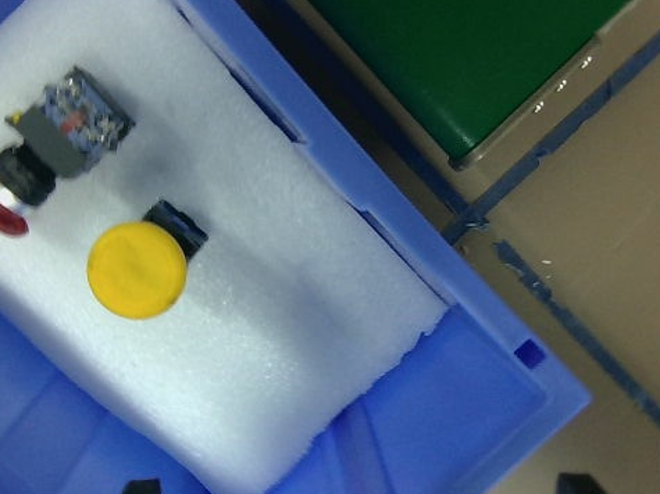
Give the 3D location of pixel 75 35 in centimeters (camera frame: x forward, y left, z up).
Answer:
(31.0, 12.3, 10.3)

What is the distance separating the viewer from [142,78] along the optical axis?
12.37 inches

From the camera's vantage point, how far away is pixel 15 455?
0.269m

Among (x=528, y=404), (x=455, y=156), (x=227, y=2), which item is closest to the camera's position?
(x=227, y=2)

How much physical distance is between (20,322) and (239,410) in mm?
123

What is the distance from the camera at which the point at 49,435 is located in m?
0.295

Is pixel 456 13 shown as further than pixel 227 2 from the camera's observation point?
Yes

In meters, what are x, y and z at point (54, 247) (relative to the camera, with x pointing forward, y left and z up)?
(0.321, 0.139, 0.000)

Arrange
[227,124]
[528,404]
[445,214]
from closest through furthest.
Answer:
1. [528,404]
2. [227,124]
3. [445,214]

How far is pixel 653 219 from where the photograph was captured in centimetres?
38.2

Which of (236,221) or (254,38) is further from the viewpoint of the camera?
(236,221)

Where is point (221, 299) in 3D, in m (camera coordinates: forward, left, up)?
(0.334, 0.057, -0.027)

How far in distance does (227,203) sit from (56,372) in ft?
0.422

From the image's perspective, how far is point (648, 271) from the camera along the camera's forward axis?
15.25 inches

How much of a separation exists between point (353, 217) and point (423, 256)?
100 mm

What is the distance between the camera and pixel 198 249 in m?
0.297

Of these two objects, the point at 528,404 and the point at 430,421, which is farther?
the point at 430,421

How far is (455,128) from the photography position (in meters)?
0.288

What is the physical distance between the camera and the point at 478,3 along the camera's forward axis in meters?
0.280

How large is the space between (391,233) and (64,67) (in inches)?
7.44

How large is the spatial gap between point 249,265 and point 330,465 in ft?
0.359

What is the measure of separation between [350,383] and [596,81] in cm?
21.6

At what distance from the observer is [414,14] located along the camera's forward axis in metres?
0.278
